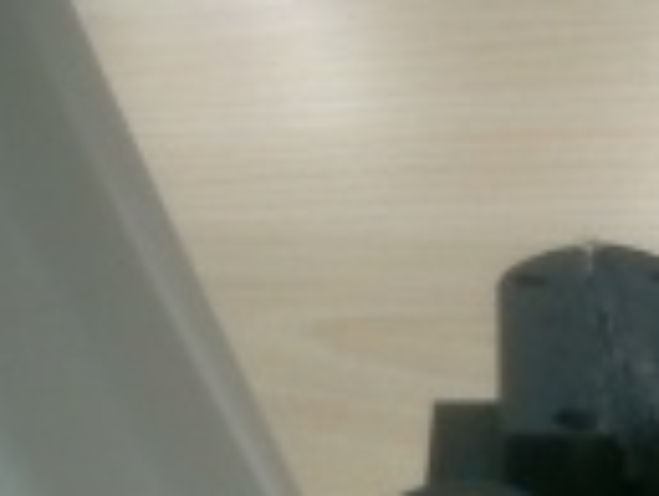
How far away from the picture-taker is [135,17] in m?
0.526

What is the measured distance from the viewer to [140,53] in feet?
1.593

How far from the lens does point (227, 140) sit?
0.391m

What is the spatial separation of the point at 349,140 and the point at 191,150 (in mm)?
59

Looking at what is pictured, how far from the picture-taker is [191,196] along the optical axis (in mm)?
362

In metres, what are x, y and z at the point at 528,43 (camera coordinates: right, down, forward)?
(0.072, -0.073, 0.393)

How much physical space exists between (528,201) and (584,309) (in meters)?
0.209

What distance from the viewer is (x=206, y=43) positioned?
47.7cm

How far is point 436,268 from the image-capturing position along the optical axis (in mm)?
290

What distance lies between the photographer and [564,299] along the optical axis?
0.103 meters

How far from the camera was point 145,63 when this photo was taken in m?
0.472

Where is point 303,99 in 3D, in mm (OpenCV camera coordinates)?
(-8, -53, 402)

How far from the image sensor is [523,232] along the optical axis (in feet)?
0.960

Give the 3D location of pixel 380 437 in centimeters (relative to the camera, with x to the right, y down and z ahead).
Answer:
(1.2, 4.1, 24.2)
